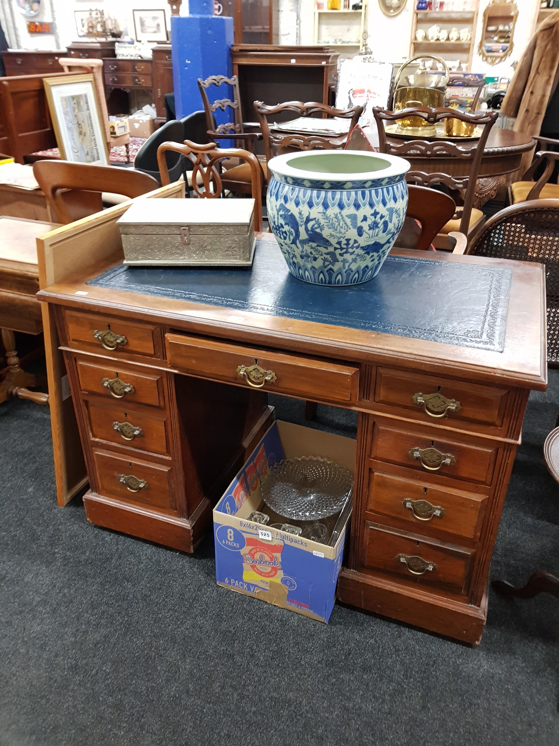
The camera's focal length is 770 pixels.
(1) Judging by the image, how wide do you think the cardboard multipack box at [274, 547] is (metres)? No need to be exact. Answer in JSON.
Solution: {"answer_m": 0.3}
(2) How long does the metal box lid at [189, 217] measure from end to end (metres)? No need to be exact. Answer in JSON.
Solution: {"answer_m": 0.3}
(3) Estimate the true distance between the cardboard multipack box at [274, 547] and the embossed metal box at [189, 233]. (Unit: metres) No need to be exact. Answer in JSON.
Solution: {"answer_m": 0.8}
